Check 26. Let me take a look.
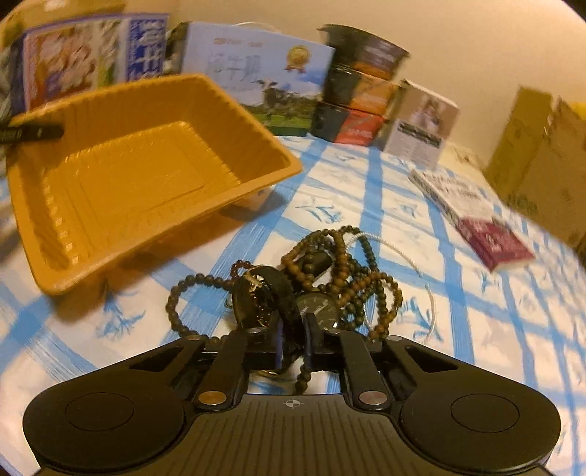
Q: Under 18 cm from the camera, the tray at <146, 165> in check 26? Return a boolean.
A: false
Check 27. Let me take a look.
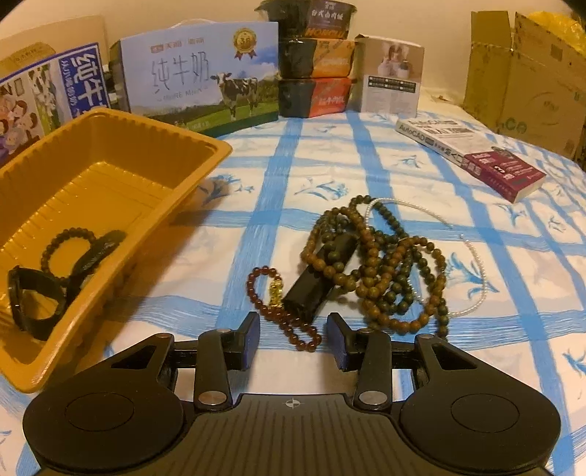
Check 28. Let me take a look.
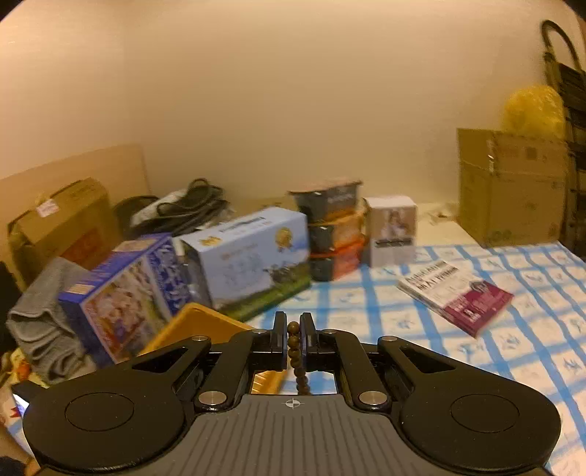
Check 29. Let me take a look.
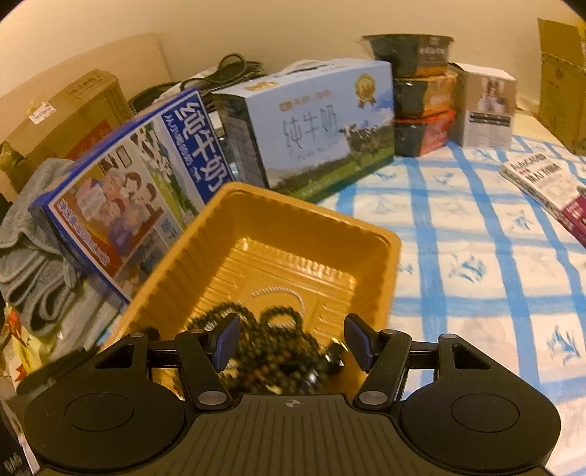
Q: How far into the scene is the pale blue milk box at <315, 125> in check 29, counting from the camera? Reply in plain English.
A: About 34.8 cm from the camera.
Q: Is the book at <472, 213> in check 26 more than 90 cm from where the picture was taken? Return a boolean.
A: false
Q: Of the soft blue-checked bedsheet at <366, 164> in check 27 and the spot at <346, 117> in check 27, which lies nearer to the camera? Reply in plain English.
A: The soft blue-checked bedsheet at <366, 164> in check 27 is nearer the lens.
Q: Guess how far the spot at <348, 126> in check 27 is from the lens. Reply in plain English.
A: I'd say 44.5 cm.
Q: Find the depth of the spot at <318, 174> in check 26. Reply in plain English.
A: 39.4 cm, roughly.
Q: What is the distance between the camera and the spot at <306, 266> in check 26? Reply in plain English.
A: Depth: 21.6 cm.
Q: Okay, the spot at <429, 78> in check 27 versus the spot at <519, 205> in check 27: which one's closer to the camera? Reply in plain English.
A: The spot at <519, 205> in check 27 is closer to the camera.
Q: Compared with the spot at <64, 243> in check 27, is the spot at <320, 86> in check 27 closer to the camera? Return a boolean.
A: false
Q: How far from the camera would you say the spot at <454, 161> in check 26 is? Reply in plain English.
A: Somewhere near 79.1 cm.
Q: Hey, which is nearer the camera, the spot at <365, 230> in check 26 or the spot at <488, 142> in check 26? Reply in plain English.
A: Closer: the spot at <365, 230> in check 26
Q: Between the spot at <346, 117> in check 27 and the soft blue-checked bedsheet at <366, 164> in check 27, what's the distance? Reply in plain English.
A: They're about 22.9 cm apart.
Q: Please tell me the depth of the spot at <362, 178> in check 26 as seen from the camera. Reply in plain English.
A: About 42.3 cm.
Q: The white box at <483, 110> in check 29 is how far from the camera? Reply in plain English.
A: About 40.9 cm.
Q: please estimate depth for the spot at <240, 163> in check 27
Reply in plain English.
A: Somewhere near 32.9 cm.
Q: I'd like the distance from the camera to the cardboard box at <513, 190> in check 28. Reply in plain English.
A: Depth: 66.2 cm.
